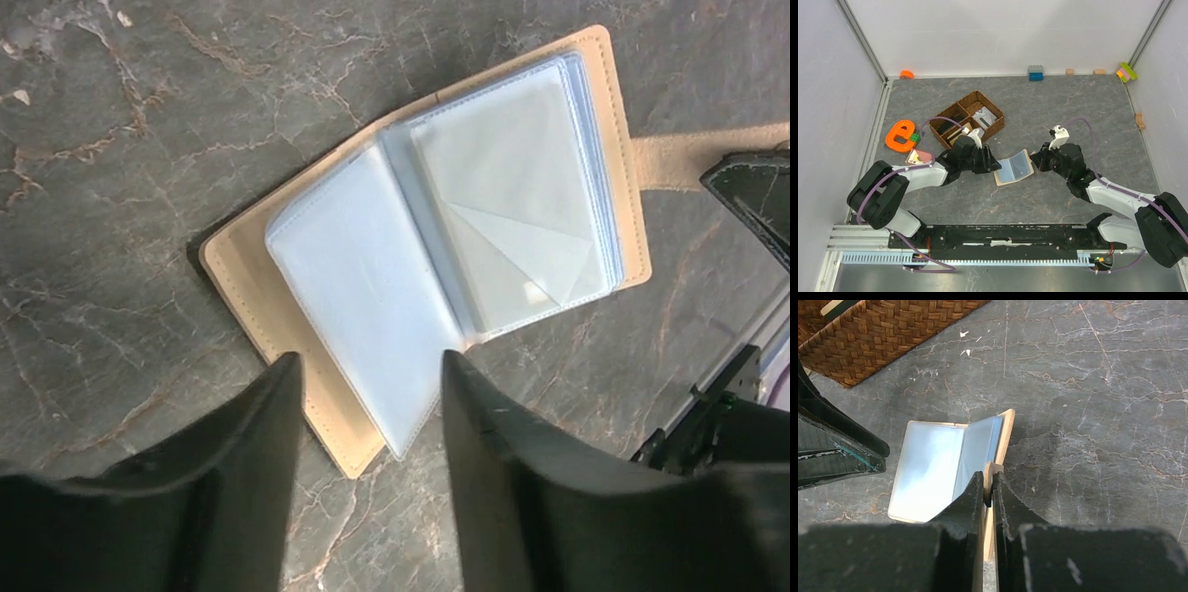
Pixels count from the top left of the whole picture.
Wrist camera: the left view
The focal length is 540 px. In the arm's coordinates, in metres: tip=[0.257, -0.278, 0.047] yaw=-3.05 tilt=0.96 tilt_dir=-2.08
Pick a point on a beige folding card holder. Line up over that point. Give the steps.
Beige folding card holder: at (243, 256)
Going straight down, the gripper lands at: (321, 348)
Gap right in the picture ≈ -0.020 m
Gap up in the picture ≈ 0.029 m
Picture right, in the arm's axes = (cos(yaw), sin(yaw)) = (cos(-3.05), sin(-3.05)) = (-0.996, -0.091)
Picture up, in the arm's axes = (-sin(yaw), cos(yaw)) = (0.091, -0.996)
Move = gap right × picture right + gap up × picture up = -0.020 × (-0.996, -0.091) + 0.029 × (0.091, -0.996) = (0.023, -0.027) m
Target = tip + move = (0.257, -0.278) + (0.023, -0.027) = (0.280, -0.305) m
Distance to move = √(0.023² + (-0.027)²) = 0.035 m
Lined up already (within 0.02 m)? 0.035 ≥ 0.02, so no
